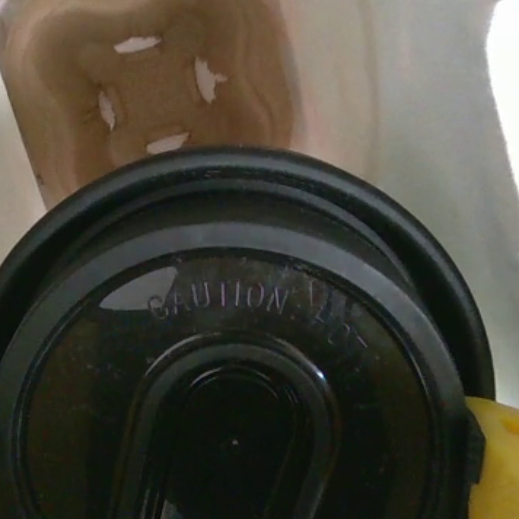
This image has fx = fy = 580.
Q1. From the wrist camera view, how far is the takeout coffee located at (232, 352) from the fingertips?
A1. About 20 millimeters

